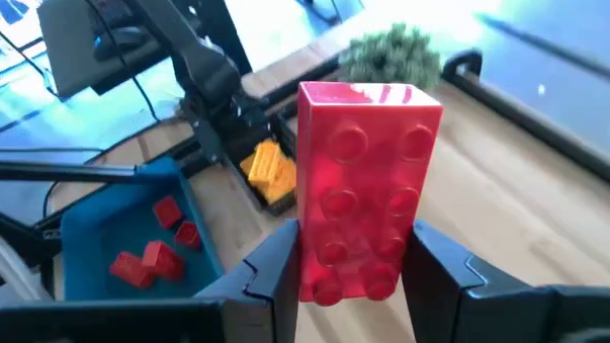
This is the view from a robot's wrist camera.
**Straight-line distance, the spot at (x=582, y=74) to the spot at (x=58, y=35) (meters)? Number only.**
2.191

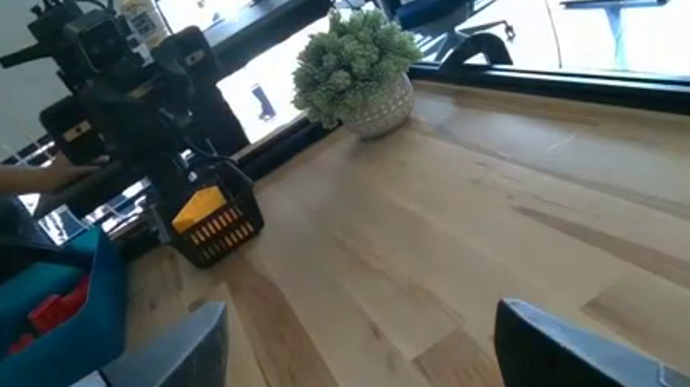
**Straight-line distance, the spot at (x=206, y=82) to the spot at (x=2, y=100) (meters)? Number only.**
2.794

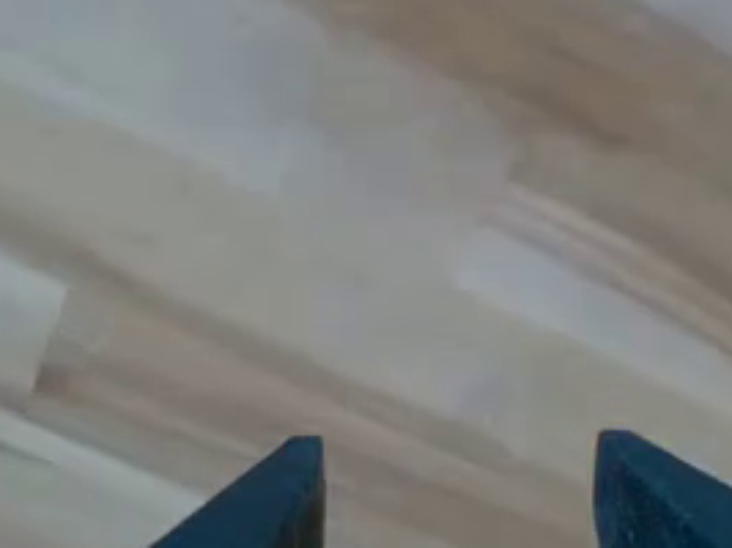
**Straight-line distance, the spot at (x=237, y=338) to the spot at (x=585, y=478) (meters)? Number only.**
0.102

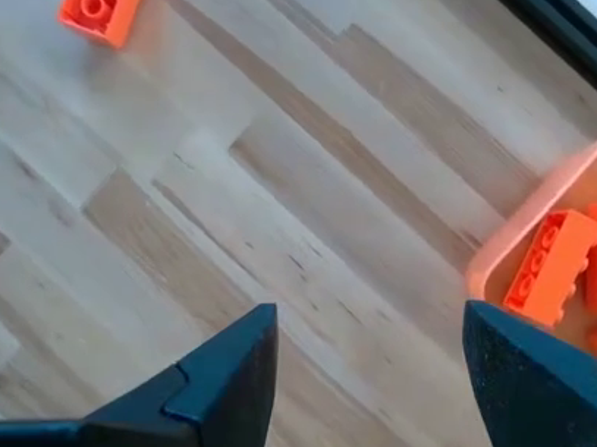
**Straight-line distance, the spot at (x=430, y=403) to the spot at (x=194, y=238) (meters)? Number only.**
0.184

